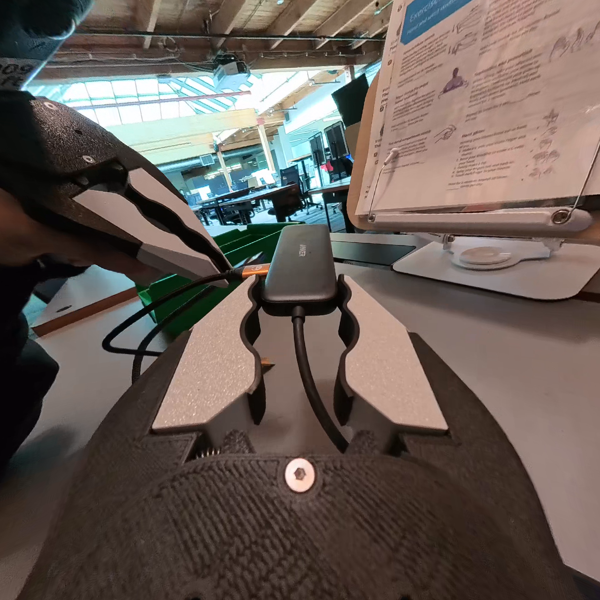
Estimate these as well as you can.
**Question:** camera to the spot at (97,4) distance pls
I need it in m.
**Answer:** 3.25

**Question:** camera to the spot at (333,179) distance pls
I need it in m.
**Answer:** 4.42

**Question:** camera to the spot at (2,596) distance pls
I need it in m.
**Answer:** 0.16

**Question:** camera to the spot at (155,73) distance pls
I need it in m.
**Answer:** 4.24

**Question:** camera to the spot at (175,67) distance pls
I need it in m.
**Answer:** 4.40

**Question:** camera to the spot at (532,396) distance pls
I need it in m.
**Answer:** 0.19

